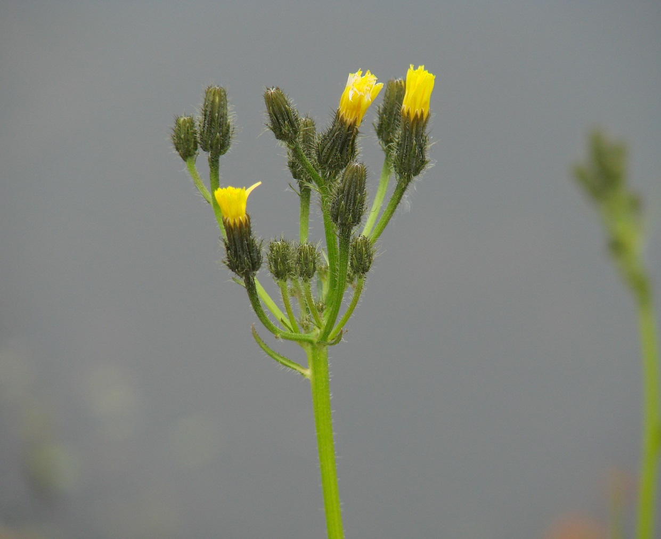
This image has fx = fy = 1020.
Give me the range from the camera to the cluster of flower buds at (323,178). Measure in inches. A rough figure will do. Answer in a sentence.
It's roughly 5 in from the lens.
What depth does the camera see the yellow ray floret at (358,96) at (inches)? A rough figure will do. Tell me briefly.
Maybe 5 in.
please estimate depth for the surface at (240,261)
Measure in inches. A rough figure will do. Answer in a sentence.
I'd estimate 5 in.
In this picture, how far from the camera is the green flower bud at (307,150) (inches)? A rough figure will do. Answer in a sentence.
It's 6 in away.
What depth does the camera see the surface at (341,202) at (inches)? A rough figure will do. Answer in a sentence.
The depth is 5 in.
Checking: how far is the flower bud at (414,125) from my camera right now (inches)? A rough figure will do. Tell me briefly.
Maybe 6 in.
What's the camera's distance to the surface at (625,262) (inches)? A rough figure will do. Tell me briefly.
Depth: 6 in.
